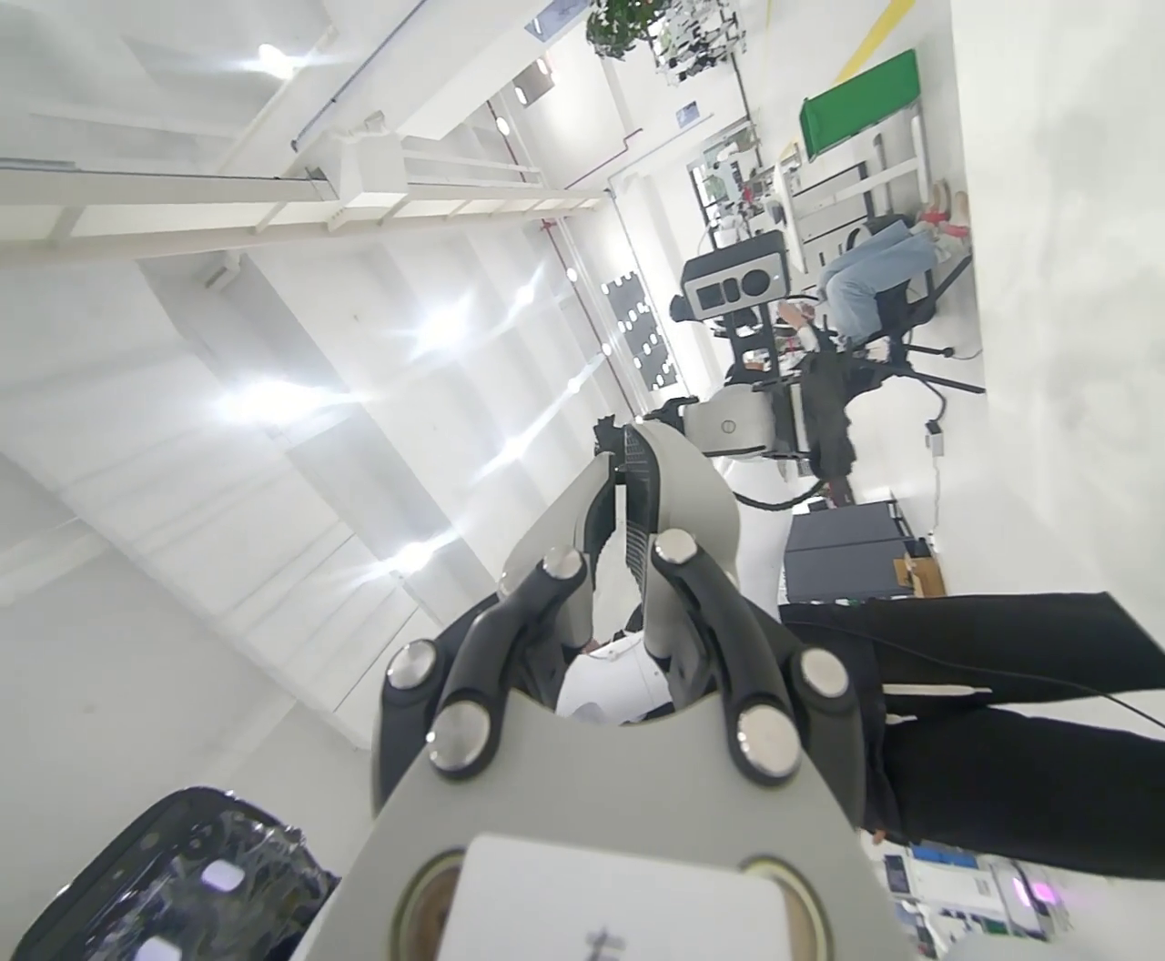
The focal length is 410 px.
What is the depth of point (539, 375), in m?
6.337
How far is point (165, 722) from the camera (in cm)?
330.4
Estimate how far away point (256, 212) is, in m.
3.740
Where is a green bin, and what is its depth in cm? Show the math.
Pixel: (856, 105)
Edge pixels: (847, 81), (871, 124)
Size in pixels = √((871 − 847)² + (124 − 81)²) = 49 px
True size ≈ 21.8 cm
Distance = focal length × true size / size in pixels = 410 × 21.8 / 49 = 182.4 cm
